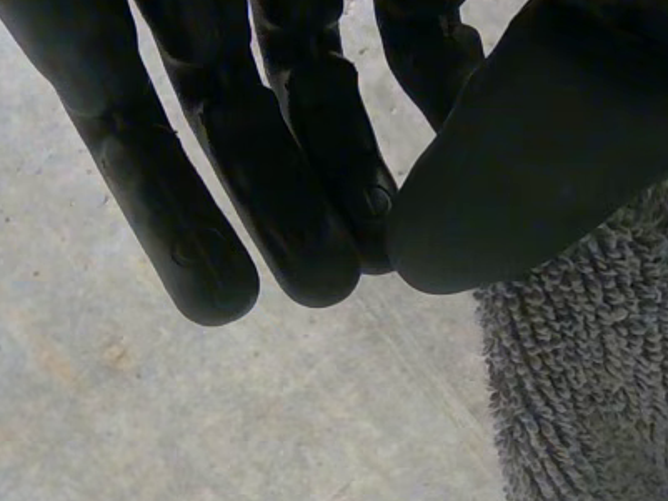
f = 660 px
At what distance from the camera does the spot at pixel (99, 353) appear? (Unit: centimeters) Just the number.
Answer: 69.5
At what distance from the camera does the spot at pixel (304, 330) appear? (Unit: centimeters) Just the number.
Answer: 71.7
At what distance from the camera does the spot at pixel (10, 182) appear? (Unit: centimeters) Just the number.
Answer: 71.1
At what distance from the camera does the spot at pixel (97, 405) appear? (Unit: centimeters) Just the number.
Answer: 68.8
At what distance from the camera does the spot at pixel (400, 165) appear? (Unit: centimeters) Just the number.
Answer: 75.4
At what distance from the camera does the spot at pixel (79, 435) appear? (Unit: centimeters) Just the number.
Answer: 68.3
